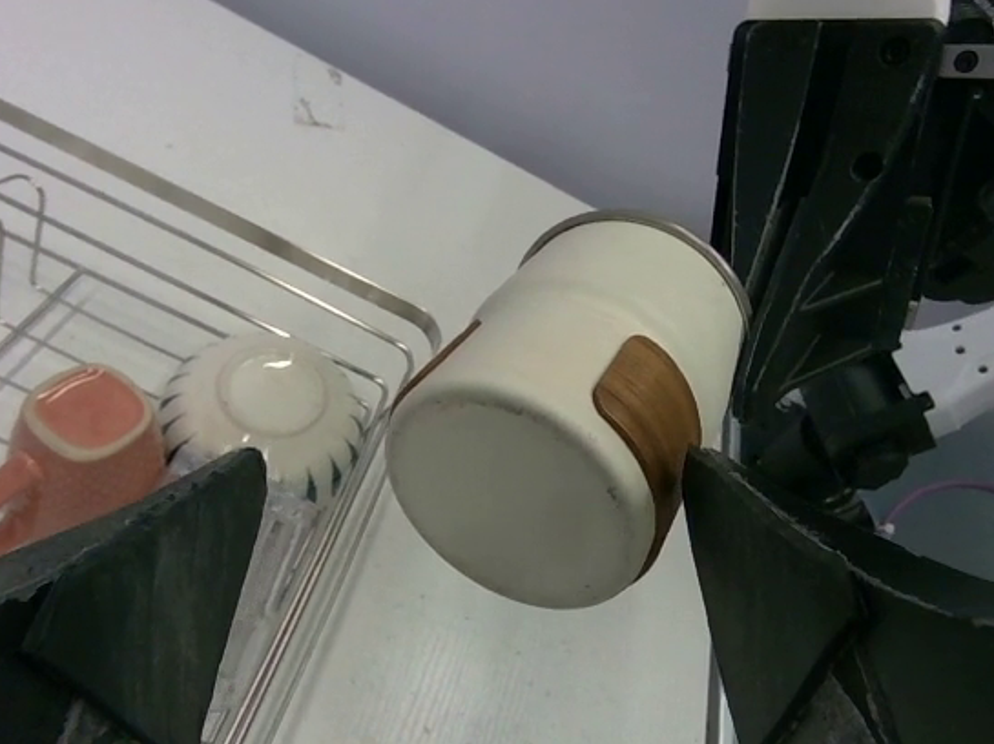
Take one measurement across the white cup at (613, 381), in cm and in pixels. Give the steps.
Actual span ≈ 10.5 cm
Edge pixels: (451, 562), (722, 261)
Span in pixels = √((722 − 451)² + (562 − 261)²) = 405 px
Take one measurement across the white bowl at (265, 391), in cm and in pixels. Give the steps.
Actual span ≈ 10.3 cm
Edge pixels: (170, 379), (362, 438)
Span in pixels = √((362 − 170)² + (438 − 379)²) = 201 px
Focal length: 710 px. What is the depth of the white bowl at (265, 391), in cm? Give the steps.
Depth = focal length × actual span ÷ span in pixels = 710 × 10.3 ÷ 201 = 36.4 cm
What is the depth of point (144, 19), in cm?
62.3
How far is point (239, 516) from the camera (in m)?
0.132
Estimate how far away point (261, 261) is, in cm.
51.8
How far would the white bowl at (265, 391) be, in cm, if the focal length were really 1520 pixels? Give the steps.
Depth = focal length × actual span ÷ span in pixels = 1520 × 10.3 ÷ 201 = 77.9 cm
